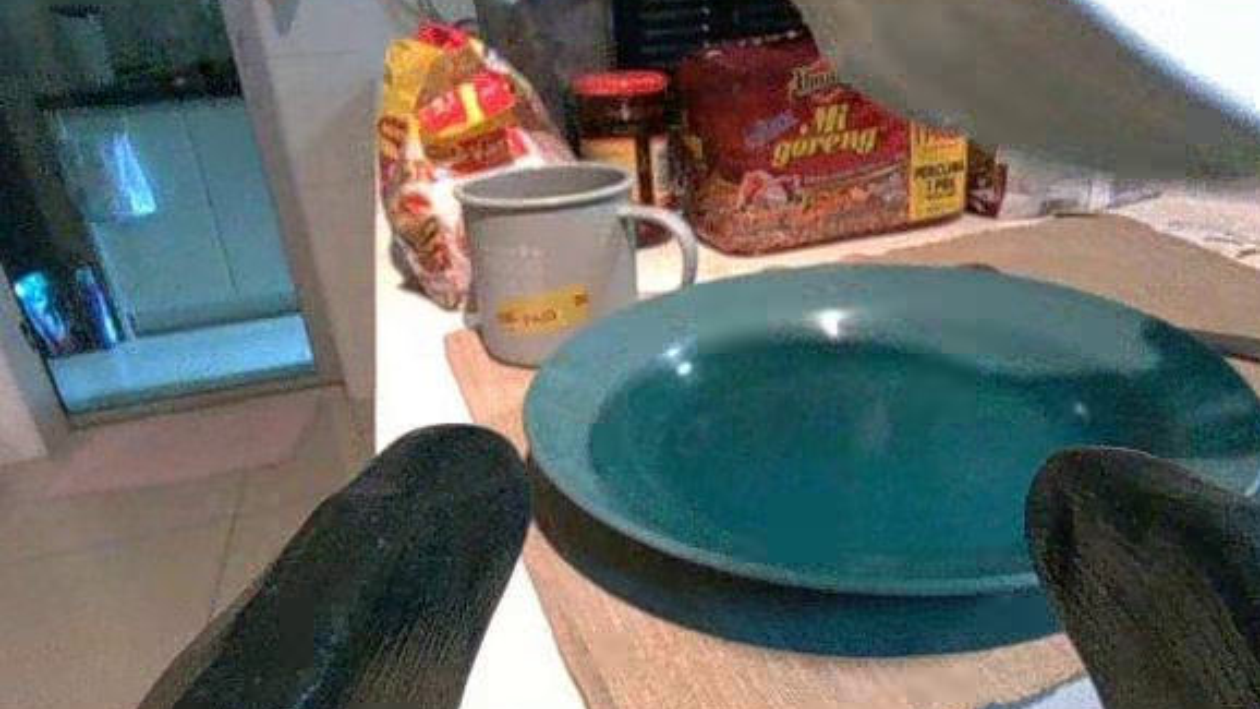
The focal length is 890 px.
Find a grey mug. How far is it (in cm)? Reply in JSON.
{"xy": [559, 258], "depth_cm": 38.7}
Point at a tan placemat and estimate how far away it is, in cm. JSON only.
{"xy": [720, 683], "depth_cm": 22.2}
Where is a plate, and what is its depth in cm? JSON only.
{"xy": [894, 424], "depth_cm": 32.5}
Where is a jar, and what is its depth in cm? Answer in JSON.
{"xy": [622, 105], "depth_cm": 54.5}
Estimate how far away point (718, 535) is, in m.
0.268
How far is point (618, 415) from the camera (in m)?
0.320
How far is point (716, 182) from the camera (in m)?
0.544
